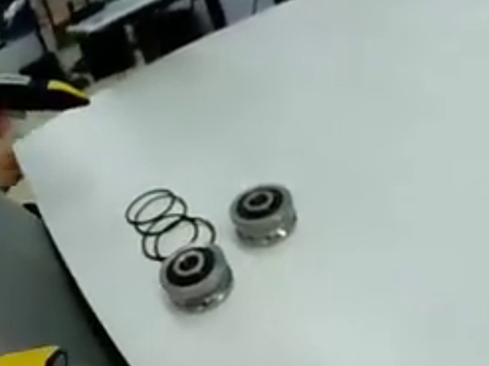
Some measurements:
the small round metal wheel @ (x=264, y=212)_width ... 1.5 inches
